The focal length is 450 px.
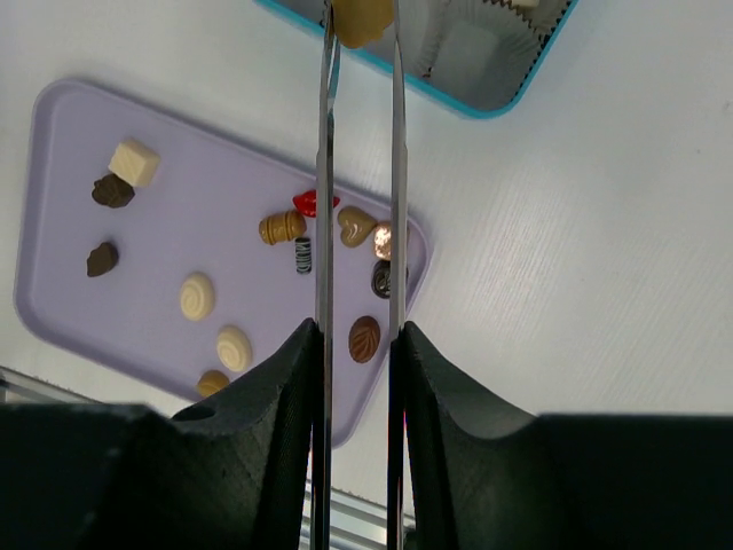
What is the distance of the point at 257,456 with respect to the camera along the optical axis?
0.178 ft

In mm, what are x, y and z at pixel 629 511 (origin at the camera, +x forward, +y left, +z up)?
(30, -18, -16)

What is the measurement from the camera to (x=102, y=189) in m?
0.32

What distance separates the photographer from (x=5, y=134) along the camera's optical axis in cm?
33.7

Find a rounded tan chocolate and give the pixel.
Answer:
(364, 23)

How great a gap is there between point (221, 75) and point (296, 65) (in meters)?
0.05

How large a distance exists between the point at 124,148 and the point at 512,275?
0.29 meters

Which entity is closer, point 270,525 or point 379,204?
point 270,525

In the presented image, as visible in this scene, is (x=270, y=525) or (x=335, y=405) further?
(x=335, y=405)

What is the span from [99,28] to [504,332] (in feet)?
1.19

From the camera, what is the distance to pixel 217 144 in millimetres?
320

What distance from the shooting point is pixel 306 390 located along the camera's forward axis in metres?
0.10

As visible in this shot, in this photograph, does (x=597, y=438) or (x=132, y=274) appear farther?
(x=132, y=274)

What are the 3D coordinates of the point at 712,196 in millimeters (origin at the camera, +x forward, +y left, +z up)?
(294, -229, 52)

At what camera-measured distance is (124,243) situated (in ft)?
1.16

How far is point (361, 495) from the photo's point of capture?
1.334 feet

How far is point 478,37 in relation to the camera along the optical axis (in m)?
0.28

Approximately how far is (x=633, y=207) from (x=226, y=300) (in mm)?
306
